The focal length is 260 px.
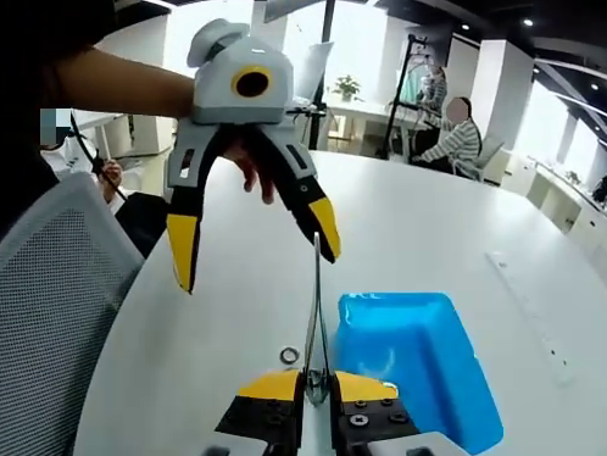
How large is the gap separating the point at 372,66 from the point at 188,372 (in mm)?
4128

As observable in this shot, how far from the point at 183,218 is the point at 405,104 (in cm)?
192.0

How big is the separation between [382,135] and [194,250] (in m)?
2.901

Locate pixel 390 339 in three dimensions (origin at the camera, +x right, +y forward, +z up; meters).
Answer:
(0.092, 0.243, -0.117)

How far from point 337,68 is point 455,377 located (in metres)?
3.641

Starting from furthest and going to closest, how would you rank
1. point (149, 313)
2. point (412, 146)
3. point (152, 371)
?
point (412, 146), point (149, 313), point (152, 371)

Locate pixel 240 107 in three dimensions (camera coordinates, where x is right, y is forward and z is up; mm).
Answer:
(-48, 177, 91)

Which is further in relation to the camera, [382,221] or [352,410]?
[382,221]

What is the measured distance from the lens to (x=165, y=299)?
263 mm

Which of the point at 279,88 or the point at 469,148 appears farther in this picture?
the point at 469,148

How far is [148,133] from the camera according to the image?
2764 millimetres

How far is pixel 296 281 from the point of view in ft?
1.016

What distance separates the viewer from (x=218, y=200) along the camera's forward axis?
463 mm

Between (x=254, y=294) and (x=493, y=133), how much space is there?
4362 millimetres

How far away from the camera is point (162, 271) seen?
299 mm

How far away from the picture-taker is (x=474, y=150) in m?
1.684

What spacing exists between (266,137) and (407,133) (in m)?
2.297

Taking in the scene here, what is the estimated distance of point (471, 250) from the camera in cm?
40.7

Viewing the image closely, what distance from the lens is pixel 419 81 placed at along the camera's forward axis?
1.583 metres

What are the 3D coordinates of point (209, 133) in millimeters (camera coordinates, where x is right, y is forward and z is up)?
(-73, 180, 74)

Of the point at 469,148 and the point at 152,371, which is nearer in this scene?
the point at 152,371

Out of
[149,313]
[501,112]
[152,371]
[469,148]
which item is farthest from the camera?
[501,112]

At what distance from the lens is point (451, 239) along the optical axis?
43.0cm
